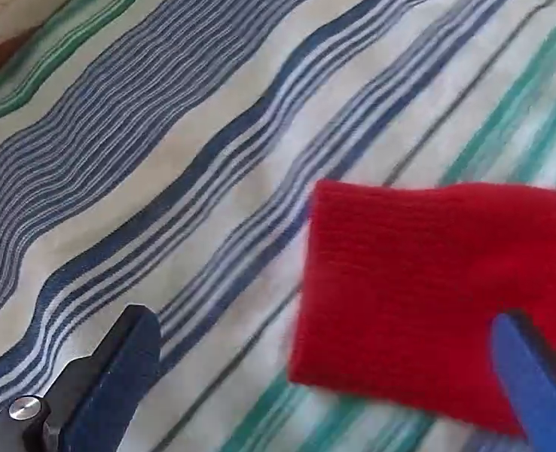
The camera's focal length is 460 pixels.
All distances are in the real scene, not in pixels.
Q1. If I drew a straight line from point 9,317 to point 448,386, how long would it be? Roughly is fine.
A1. Around 14 centimeters.

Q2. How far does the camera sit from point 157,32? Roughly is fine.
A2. Around 17 centimeters.

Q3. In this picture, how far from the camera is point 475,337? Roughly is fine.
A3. Around 13 centimeters.

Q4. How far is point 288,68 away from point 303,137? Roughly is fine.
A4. Around 3 centimeters.

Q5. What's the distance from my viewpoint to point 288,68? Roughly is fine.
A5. Around 16 centimeters.

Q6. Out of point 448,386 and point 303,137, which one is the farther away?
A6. Point 303,137.

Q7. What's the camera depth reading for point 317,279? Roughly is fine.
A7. Around 14 centimeters.

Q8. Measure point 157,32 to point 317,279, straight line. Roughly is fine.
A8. Around 12 centimeters.

